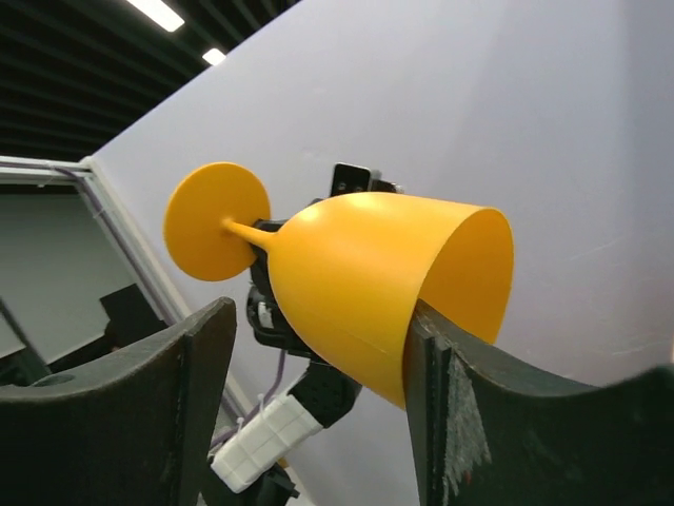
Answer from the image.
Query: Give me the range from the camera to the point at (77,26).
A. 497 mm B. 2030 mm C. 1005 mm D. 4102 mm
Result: B. 2030 mm
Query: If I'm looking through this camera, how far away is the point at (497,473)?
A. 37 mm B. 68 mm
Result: B. 68 mm
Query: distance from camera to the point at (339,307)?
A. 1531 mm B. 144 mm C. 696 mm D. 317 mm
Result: B. 144 mm
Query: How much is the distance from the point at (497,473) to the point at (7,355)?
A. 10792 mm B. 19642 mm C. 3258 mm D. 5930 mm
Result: C. 3258 mm
